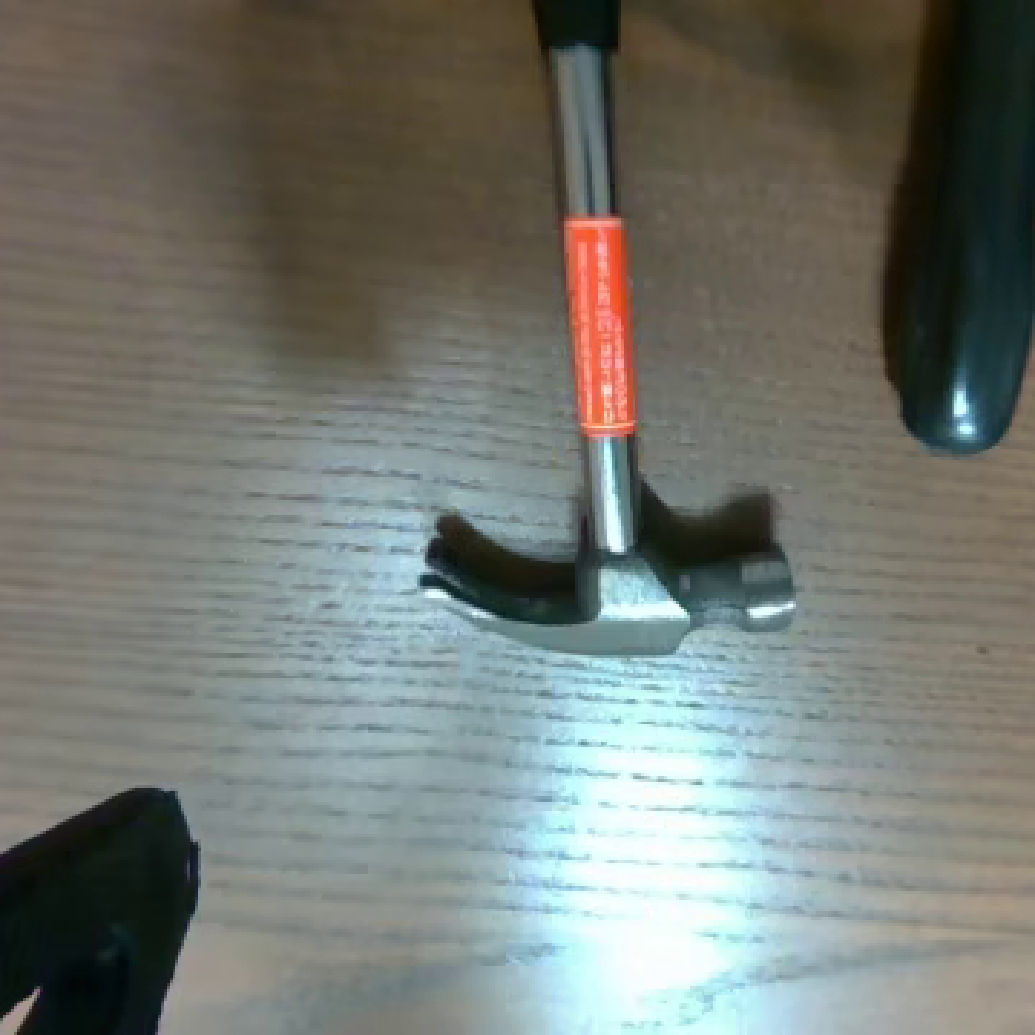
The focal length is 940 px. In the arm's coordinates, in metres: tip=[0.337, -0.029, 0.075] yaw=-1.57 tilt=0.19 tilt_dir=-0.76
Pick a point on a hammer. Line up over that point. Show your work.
Hammer: at (622, 613)
Going straight down, the gripper lands at: (590, 581)
Error right in the picture: about 0.005 m
Error up in the picture: about -0.006 m
Picture right, in the arm's axes = (cos(yaw), sin(yaw)) = (cos(-1.57), sin(-1.57)) = (0.001, -1.000)
Picture up, in the arm's axes = (-sin(yaw), cos(yaw)) = (1.000, 0.001)
Move = error right * picture right + error up * picture up = 0.005 * (0.001, -1.000) + (-0.006) * (1.000, 0.001) = (-0.006, -0.005) m
Target = tip + move = (0.337, -0.029) + (-0.006, -0.005) = (0.331, -0.034) m
Length of the move = sqrt((-0.006)^2 + (-0.005)^2) = 0.008 m
Lined up before the move (within 0.02 m)? 0.008 < 0.02, so yes
